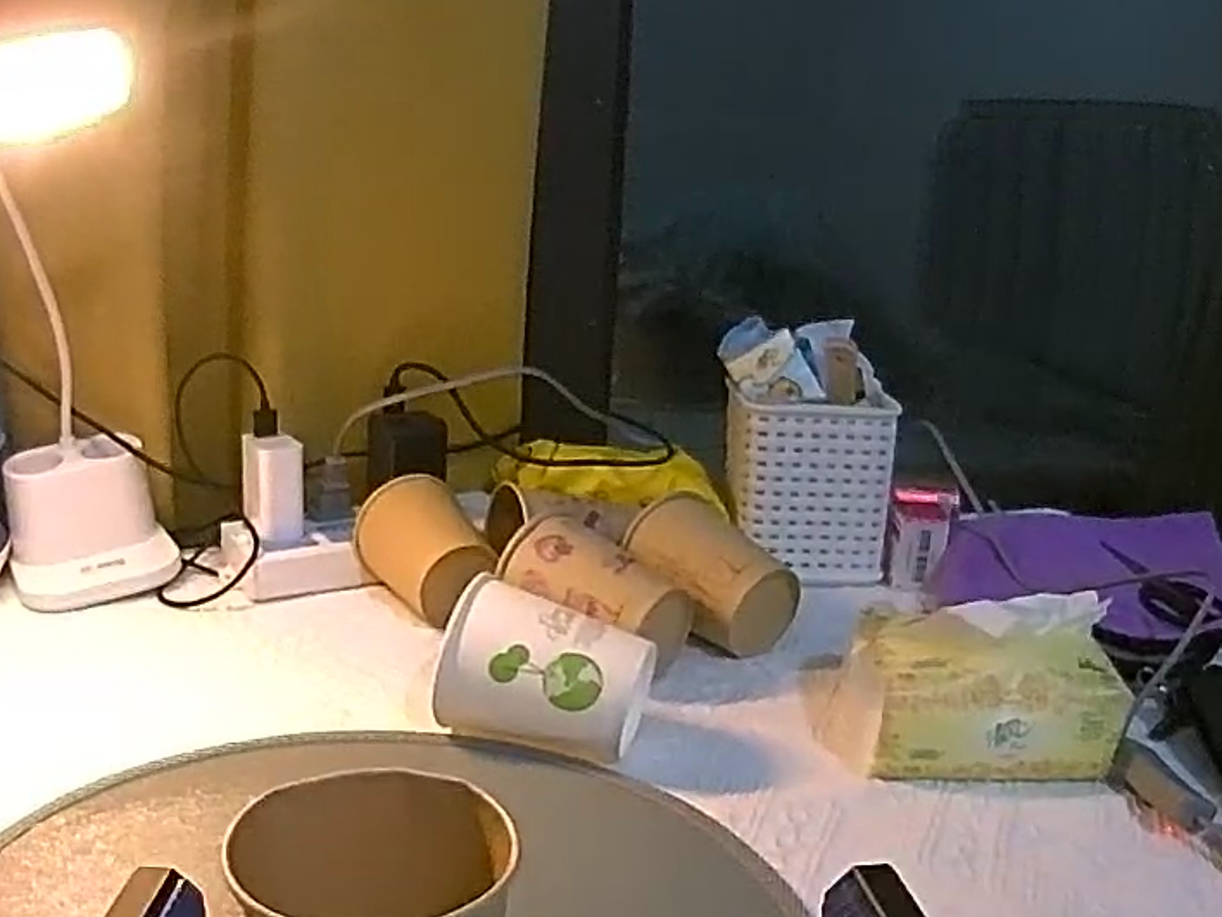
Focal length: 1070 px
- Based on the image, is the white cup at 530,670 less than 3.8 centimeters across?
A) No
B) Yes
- A) No
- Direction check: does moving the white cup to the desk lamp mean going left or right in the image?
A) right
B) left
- B) left
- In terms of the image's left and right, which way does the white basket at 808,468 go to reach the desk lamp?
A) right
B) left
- B) left
